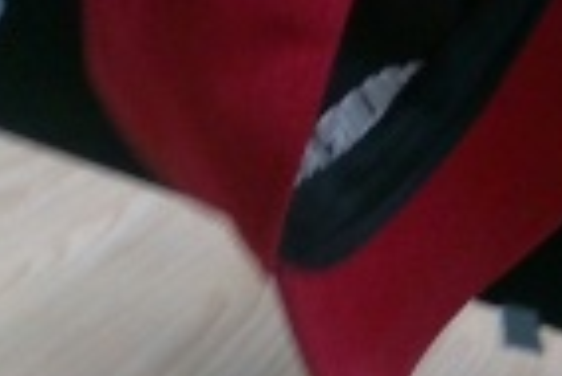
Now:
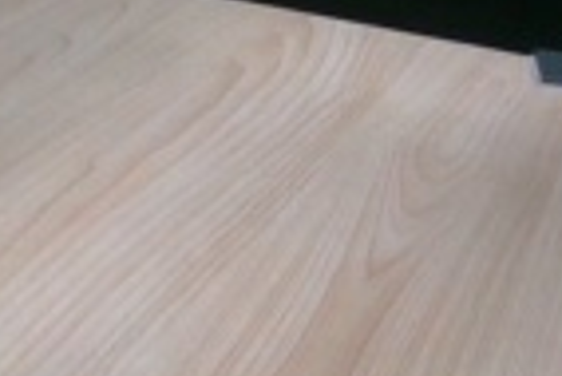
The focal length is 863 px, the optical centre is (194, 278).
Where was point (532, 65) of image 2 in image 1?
[498, 321]
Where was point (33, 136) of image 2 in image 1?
[20, 365]
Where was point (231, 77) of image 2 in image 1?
[214, 310]
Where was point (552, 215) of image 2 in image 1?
out of view
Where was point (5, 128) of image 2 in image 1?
out of view
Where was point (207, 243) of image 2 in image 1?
out of view
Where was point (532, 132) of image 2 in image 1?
out of view
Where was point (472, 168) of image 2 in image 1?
out of view
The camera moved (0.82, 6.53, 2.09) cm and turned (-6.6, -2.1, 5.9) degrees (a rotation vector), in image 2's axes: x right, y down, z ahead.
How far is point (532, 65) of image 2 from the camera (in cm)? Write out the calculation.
In image 1: (498, 321)
Lens distortion: small
With the camera's turn undone = (498, 321) rotated by (6.6, 2.1, -5.9) degrees = (533, 188)
Shift in y = 188 - 65 = 123 px
Pixels from centre = 188 - 278 = -90 px
Depth = (focal length · move down - pixels from centre · move ahead) / shift = (863 · 6.53 - (-90) · 2.09) / 123 = (5635.39 - (-188.1)) / 123 = 5823.49 / 123 = 47.3 cm
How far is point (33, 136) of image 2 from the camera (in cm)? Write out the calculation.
In image 1: (20, 365)
Lens distortion: small
With the camera's turn undone = (20, 365) rotated by (6.6, 2.1, -5.9) degrees = (58, 281)
Shift in y = 281 - 136 = 145 px
Pixels from centre = 281 - 278 = 3 px
Depth = (focal length · move down - pixels from centre · move ahead) / shift = (863 · 6.53 - 3 · 2.09) / 145 = (5635.39 - 6.27) / 145 = 5629.12 / 145 = 38.8 cm
